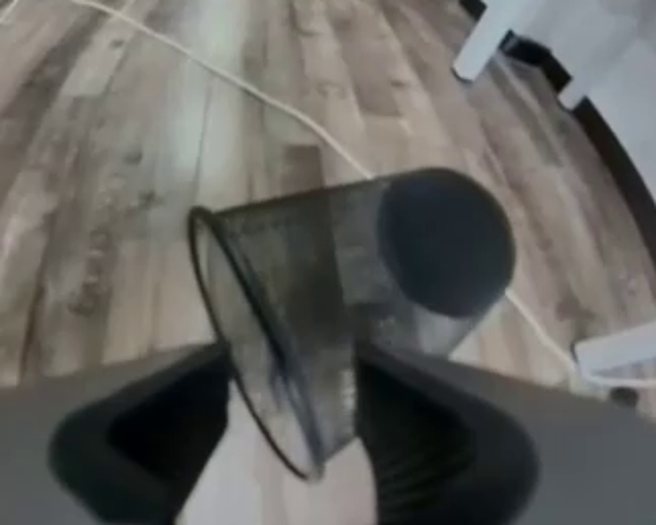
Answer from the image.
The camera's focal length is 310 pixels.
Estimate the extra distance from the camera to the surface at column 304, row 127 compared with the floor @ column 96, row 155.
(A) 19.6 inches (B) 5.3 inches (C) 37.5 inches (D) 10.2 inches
B
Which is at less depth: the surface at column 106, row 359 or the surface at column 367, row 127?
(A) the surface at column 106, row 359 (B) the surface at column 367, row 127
A
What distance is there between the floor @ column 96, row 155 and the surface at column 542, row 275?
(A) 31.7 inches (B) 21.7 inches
A
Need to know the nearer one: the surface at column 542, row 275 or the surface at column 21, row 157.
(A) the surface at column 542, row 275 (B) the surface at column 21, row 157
B
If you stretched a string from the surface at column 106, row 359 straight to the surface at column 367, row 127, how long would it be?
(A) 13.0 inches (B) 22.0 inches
B
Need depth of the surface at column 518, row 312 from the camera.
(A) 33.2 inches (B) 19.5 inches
B
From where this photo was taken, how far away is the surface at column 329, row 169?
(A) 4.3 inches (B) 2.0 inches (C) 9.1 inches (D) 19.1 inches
D
